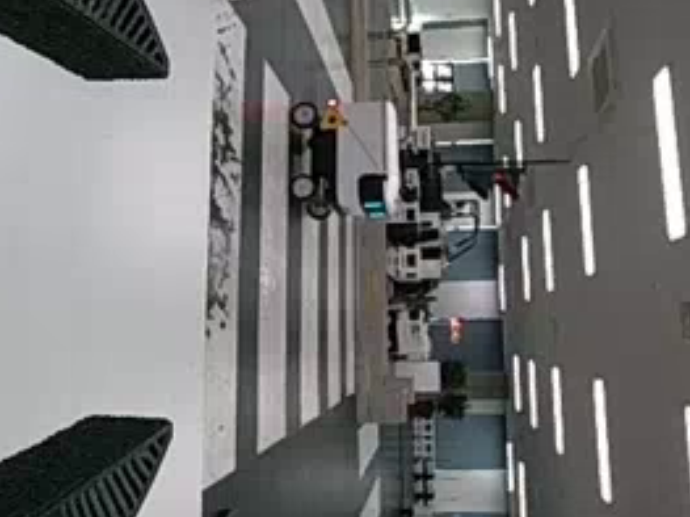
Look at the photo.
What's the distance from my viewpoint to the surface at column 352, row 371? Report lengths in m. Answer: 6.17
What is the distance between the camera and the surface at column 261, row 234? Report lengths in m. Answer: 3.25
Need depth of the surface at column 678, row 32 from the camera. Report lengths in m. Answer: 3.78
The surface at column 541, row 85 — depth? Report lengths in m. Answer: 8.51
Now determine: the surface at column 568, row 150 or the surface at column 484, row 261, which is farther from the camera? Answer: surface at column 484, row 261
